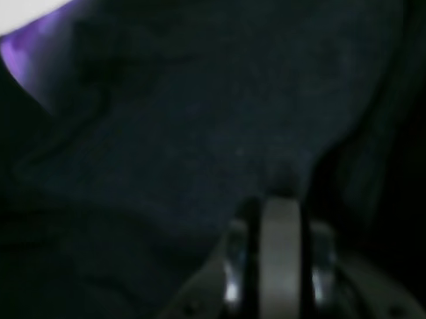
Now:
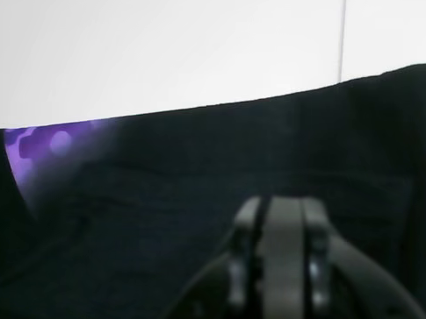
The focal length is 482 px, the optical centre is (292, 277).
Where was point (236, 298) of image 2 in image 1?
on the gripper
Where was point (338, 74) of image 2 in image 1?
out of view
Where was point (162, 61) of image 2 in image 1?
out of view
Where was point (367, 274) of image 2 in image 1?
on the gripper
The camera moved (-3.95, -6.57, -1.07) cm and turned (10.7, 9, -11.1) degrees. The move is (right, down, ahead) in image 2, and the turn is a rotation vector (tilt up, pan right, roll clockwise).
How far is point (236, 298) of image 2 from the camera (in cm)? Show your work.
In image 1: it moves with the camera, so can't triangulate
Depth by eye ≈ 9.1 cm
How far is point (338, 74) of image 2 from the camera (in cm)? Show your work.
In image 1: out of view, so can't triangulate
Depth by eye ≈ 22.4 cm
